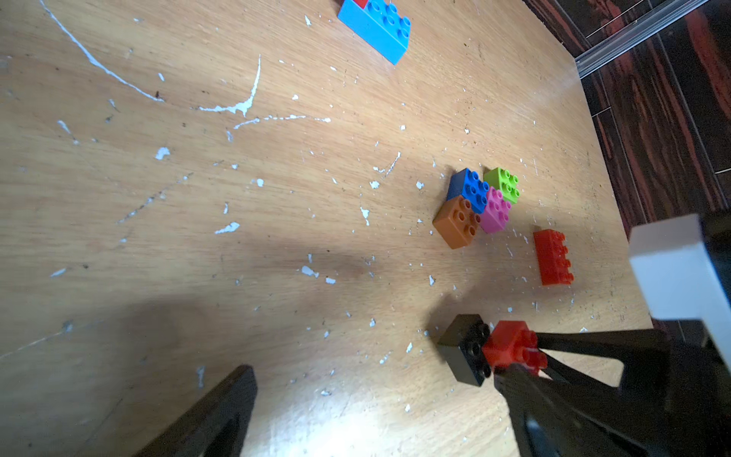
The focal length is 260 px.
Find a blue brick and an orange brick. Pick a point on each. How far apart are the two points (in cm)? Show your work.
Blue brick: at (465, 184), depth: about 23.8 cm
Orange brick: at (455, 222), depth: about 21.8 cm
Gap in the image plane: about 3.7 cm
Depth gap = 23.8 - 21.8 = 2.0 cm
Total distance = sqrt(gap in the image plane^2 + depth gap^2) = sqrt(3.7^2 + 2.0^2) = 4.2 cm
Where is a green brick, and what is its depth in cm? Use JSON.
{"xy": [498, 176], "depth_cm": 27.7}
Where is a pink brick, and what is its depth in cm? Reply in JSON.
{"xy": [496, 218], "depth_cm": 25.4}
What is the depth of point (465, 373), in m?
0.178
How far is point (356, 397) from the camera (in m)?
0.156
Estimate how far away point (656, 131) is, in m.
0.572
